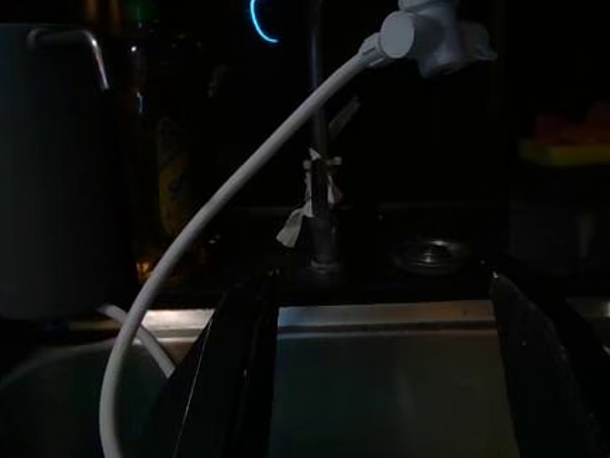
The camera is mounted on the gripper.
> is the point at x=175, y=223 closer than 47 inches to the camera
Yes.
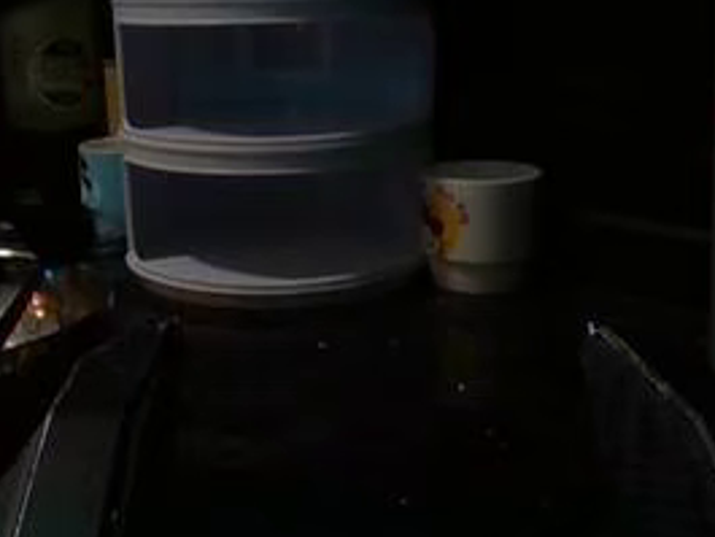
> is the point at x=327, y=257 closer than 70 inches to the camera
Yes.
